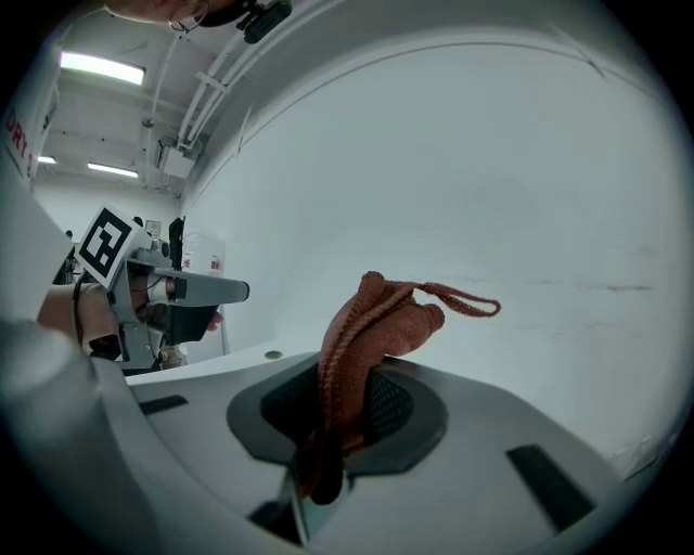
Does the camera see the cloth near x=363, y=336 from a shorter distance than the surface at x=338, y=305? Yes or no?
Yes

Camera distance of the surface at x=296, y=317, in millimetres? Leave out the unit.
630

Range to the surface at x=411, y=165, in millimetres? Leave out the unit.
423

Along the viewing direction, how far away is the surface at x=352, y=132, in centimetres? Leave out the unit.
53.1

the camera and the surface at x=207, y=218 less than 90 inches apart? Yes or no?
Yes

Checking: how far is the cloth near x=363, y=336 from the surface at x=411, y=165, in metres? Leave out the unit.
0.528

